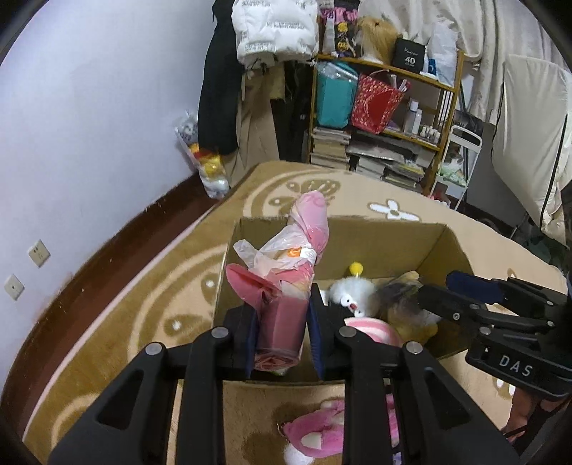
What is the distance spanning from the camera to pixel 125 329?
8.66 inches

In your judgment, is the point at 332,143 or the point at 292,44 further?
the point at 332,143

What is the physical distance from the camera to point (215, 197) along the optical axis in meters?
1.194

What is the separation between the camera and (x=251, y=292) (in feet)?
0.314

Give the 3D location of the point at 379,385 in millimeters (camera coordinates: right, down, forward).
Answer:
(28, 43, 48)

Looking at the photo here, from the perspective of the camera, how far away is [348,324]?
187mm

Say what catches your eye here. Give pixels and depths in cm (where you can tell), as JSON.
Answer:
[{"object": "open cardboard box", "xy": [375, 239], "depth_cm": 21.8}, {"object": "white fluffy plush", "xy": [350, 293], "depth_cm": 22.3}, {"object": "cluttered bookshelf", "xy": [378, 118], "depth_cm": 81.0}, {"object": "clear wrapper", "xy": [286, 279]}, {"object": "purple wall", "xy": [89, 125]}]

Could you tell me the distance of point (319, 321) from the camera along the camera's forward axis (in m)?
0.083

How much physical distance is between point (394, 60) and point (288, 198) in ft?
2.951

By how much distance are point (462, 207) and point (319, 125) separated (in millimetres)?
1077

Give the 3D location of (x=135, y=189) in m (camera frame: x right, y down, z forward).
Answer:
(-0.694, -0.212, 0.854)

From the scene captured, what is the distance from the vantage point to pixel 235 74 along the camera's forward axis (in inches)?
29.19

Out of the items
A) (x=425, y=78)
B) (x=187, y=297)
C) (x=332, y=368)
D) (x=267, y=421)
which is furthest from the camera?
(x=425, y=78)

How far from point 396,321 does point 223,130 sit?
97.6cm

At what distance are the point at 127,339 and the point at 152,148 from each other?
927 mm

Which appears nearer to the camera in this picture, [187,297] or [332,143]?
[187,297]

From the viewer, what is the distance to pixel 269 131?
0.993 meters

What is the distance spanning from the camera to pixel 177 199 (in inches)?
43.90
